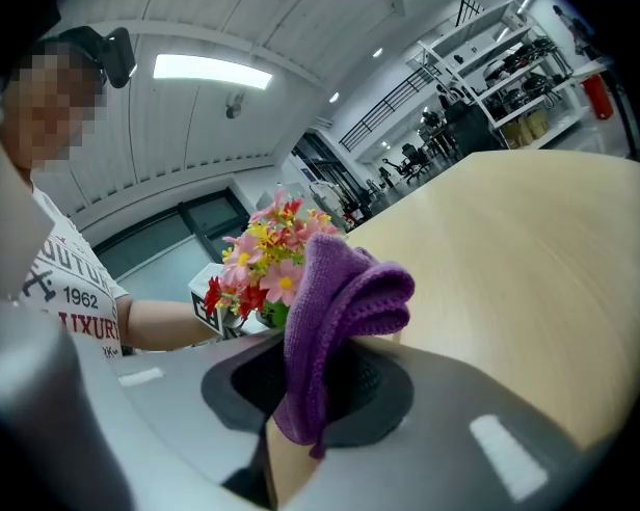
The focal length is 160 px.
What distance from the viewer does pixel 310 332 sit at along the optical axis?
0.249ft

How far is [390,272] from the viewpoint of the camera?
8.2 centimetres

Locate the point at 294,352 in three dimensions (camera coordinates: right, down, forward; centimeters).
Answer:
(-1.3, 5.1, 7.4)

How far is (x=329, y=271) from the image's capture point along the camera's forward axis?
8.0 cm

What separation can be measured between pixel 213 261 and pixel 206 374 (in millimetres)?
2527

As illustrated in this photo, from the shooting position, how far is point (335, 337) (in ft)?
0.252

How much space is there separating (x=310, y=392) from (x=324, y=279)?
7.0 cm

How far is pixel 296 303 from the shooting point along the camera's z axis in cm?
7.7

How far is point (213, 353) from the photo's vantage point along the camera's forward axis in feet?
0.192

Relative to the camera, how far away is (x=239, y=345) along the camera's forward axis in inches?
2.74

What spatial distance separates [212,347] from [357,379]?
78 mm

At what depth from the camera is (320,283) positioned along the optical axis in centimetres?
7.8

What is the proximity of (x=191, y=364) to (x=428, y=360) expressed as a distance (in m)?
0.105

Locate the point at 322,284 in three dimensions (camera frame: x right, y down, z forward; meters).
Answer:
(0.001, 0.014, 0.078)

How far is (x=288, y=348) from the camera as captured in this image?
75mm

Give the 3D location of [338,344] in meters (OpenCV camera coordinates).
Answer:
(0.010, 0.050, 0.081)

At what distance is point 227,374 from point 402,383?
6.7 cm
